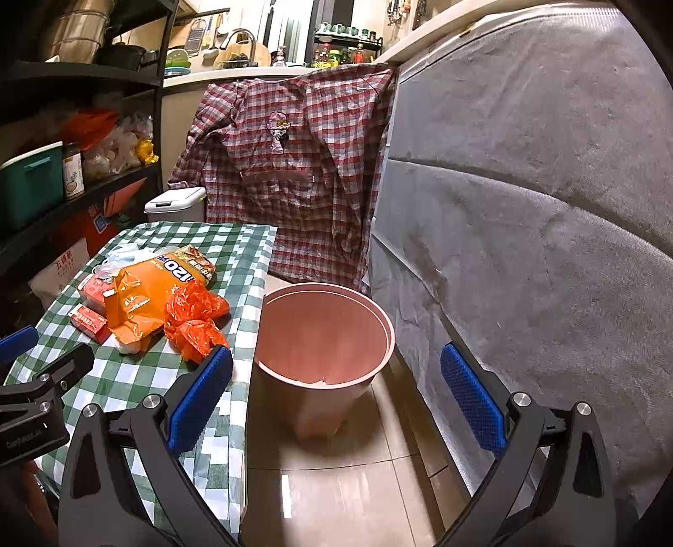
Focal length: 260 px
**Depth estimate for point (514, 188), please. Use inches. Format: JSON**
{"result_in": 7.9}

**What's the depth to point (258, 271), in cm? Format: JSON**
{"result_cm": 47.3}

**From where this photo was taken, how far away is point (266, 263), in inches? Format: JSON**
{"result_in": 20.1}

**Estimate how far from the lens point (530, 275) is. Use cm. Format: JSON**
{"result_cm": 18.7}

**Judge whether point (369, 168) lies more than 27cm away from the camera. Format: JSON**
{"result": true}

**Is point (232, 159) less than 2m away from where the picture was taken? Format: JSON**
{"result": true}

